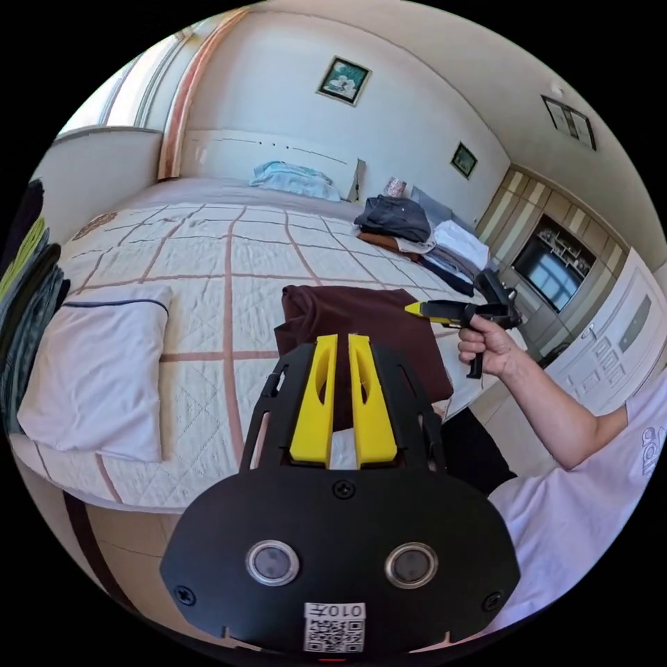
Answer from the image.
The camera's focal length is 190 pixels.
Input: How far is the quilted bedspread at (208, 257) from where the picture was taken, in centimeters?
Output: 39.2
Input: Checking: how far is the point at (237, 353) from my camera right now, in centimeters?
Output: 25.4
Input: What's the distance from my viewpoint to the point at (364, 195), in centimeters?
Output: 218.3
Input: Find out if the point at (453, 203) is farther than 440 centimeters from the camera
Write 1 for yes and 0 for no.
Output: 0
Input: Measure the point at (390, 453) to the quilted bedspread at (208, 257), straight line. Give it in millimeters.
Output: 527
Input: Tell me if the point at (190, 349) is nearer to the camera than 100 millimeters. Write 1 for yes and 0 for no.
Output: 0
